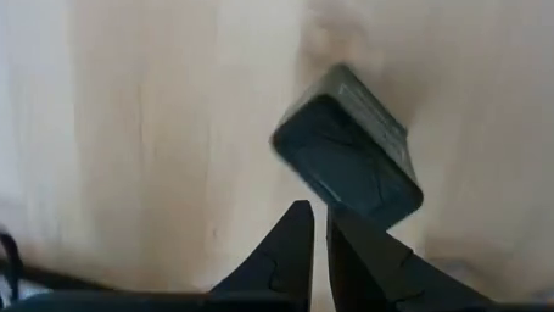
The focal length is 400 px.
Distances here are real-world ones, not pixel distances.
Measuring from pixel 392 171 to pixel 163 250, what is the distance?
0.20 meters

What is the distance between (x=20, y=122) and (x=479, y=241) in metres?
0.31

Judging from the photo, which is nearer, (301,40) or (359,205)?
(359,205)

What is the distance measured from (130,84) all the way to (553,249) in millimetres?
268

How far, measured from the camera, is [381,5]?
0.20m

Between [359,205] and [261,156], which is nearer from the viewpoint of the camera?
[359,205]

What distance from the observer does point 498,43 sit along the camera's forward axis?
193mm

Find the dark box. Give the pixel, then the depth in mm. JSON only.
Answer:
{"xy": [348, 160], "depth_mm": 144}

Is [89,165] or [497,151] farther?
[89,165]

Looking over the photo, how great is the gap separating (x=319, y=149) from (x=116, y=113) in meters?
0.16

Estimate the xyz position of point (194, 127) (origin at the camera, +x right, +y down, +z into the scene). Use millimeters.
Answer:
(-51, -18, 244)

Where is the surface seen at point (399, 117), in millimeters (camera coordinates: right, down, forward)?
(67, -21, 216)

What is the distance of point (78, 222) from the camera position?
0.963ft

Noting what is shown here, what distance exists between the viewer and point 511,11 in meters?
0.19

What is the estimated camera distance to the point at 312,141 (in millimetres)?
144

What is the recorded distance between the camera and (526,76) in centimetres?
19.6

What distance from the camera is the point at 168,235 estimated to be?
28.0cm

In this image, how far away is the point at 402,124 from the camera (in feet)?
0.71
